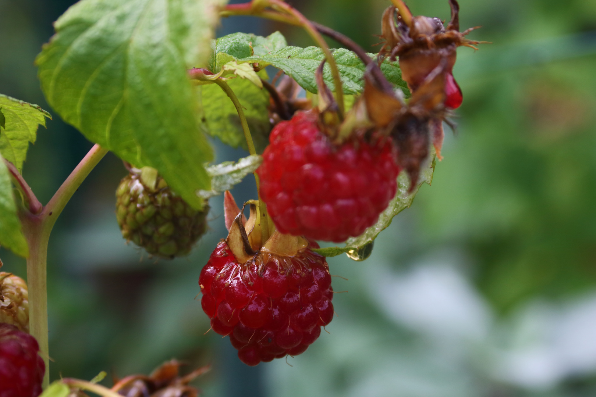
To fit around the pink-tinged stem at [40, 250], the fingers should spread 0.3 centimeters.
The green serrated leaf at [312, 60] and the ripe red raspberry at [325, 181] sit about 2.8 centimeters from each other.
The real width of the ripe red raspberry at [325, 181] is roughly 1.8 centimeters.
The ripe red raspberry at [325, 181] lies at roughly 11.2 centimeters from the camera.
